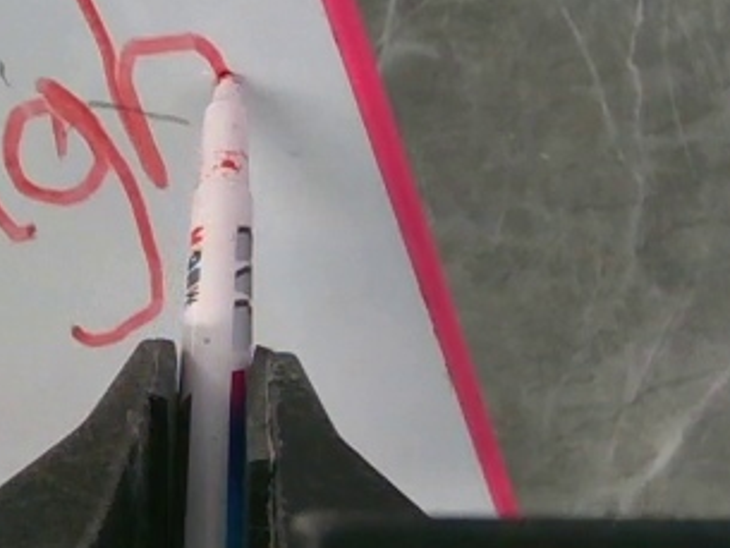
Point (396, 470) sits 25.8 centimetres from the camera.
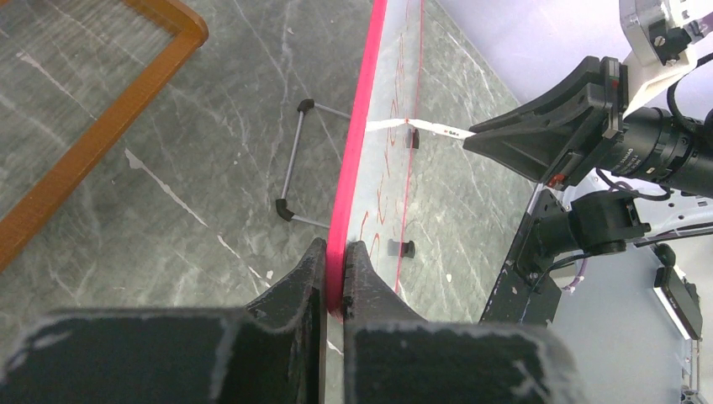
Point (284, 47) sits 45.5 centimetres from the camera.
